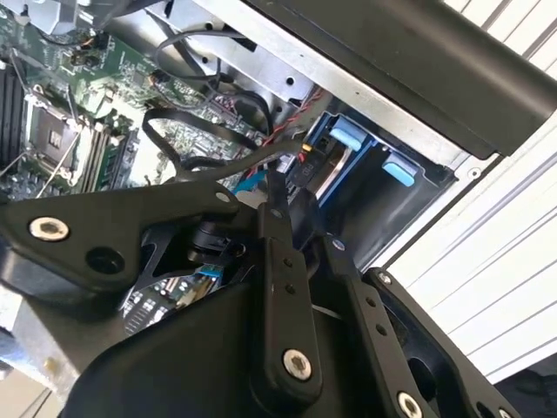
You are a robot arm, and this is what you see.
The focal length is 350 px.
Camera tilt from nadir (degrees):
32
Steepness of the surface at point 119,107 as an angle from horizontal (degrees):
2
